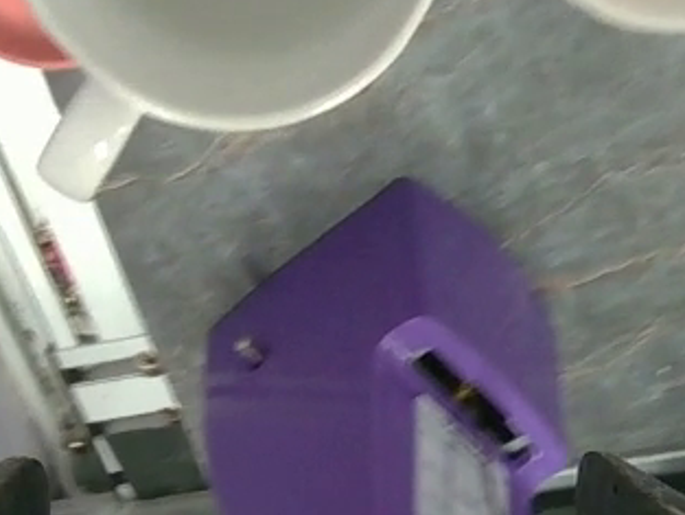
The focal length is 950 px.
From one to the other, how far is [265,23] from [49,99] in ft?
0.31

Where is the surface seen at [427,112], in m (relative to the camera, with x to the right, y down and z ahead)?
(0.026, -0.045, 0.304)

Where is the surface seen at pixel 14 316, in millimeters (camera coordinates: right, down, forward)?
(-133, 24, 378)

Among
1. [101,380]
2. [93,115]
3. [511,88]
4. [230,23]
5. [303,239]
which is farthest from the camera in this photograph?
[101,380]

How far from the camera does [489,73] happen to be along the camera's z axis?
0.30 metres

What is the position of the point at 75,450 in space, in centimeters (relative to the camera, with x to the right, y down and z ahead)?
(-11.9, 8.6, 41.0)

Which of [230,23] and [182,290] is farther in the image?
[182,290]

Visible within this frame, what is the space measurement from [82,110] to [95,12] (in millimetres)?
22

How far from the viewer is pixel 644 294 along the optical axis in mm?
343

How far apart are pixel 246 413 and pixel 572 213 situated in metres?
0.13

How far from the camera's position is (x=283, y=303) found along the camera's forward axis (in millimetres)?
316

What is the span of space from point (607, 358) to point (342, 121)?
13.9 centimetres

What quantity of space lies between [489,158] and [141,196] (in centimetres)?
11.5

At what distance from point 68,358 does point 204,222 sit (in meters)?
0.10

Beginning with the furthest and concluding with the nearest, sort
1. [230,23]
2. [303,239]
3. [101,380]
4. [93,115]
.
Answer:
1. [101,380]
2. [303,239]
3. [230,23]
4. [93,115]

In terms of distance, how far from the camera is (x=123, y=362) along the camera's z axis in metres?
0.38

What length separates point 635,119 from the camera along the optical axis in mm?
307

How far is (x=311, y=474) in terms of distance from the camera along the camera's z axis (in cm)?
26.0

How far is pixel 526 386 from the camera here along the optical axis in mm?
290

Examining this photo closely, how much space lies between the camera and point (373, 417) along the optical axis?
25.7cm

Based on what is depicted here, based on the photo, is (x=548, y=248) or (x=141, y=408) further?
(x=141, y=408)

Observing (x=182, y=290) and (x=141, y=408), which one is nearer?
(x=182, y=290)

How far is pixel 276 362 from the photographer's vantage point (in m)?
0.30
